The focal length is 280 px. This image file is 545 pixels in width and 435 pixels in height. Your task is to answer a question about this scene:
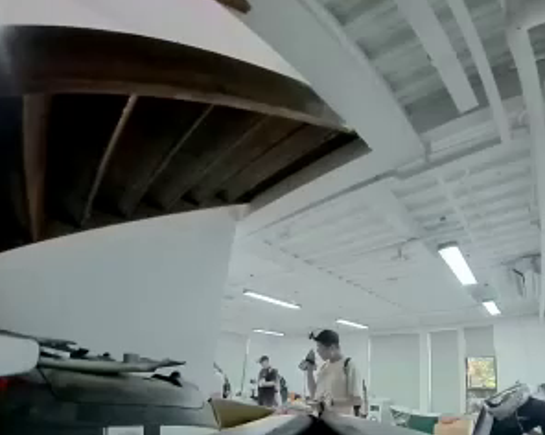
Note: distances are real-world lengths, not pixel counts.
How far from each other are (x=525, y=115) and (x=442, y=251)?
1409 mm

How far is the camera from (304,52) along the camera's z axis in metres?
1.23

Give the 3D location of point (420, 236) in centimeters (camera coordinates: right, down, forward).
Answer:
(146.5, 15.5, 252.4)

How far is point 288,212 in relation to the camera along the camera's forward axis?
2.41 metres

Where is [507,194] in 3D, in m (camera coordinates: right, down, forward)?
(2.054, -0.294, 1.987)

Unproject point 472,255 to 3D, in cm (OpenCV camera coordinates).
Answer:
(256.5, 40.5, 302.0)

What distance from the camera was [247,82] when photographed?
41.46 inches

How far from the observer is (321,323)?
577.9 centimetres

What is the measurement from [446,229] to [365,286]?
2.19m

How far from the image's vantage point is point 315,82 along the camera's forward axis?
1.34 meters

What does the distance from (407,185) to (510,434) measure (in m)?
2.48

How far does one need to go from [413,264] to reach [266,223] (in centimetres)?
224.4

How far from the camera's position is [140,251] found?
6.368 feet

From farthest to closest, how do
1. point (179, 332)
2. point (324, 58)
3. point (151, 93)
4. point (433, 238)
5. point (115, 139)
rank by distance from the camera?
point (433, 238) → point (179, 332) → point (324, 58) → point (115, 139) → point (151, 93)

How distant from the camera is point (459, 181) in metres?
2.02

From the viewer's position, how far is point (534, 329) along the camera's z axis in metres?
3.51

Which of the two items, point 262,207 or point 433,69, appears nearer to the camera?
point 433,69

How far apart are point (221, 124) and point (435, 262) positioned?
9.246 ft

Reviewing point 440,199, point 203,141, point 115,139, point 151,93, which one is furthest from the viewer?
point 440,199

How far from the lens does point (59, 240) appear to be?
1.59m

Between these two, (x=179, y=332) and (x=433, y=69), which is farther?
(x=179, y=332)

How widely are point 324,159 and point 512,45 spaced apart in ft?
4.39

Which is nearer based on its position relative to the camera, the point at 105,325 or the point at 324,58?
the point at 324,58
